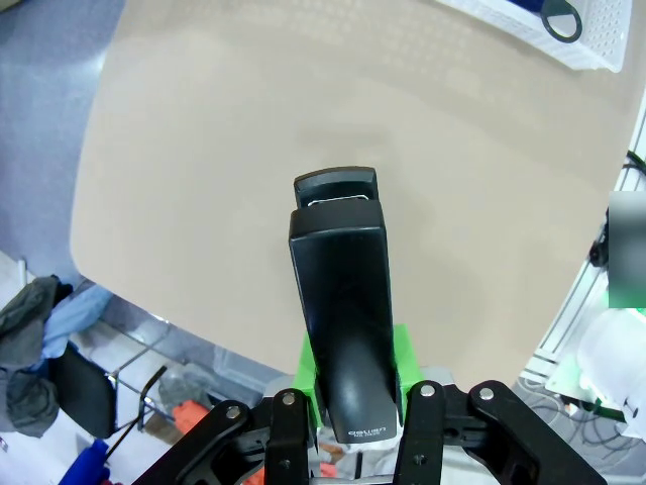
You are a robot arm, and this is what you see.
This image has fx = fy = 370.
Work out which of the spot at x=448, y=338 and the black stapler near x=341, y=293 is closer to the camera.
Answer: the black stapler near x=341, y=293
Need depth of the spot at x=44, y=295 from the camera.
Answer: I'd say 119.2 centimetres.
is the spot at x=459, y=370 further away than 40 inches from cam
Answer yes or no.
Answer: No
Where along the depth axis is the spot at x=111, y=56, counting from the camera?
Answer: Estimated at 33.9 centimetres.
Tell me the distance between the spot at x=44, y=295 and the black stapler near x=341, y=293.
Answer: Estimated: 159.1 centimetres.
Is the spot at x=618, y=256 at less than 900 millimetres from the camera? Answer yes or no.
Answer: Yes
